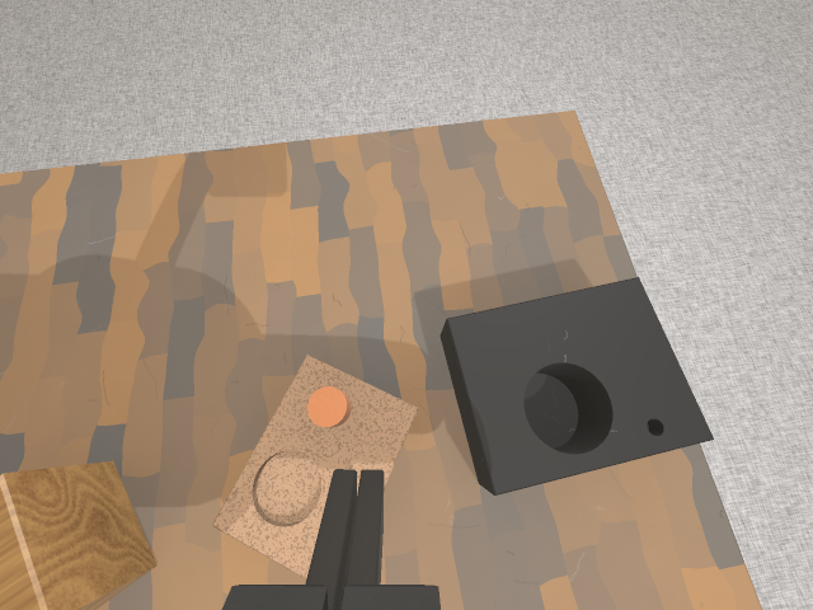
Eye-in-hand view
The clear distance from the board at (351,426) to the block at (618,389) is 17 mm.
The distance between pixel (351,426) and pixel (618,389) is 98 mm.
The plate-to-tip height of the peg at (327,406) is 11 mm.
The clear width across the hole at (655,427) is 6 mm.
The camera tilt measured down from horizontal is 71°.
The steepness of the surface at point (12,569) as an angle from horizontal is 0°.
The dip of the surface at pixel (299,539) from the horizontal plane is 0°.
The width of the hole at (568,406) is 31 mm.
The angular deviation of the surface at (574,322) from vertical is 90°.
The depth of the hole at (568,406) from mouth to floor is 27 mm.
